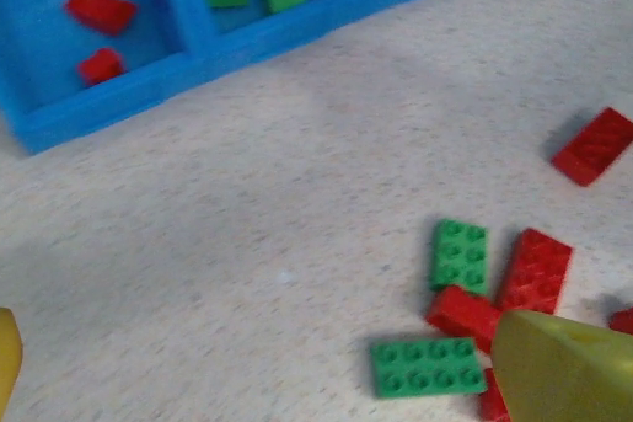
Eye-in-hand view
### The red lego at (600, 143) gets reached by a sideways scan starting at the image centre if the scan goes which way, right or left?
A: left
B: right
B

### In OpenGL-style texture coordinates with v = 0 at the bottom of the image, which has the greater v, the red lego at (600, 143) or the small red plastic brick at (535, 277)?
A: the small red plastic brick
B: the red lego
B

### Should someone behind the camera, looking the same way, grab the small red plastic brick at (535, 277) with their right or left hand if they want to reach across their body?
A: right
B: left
B

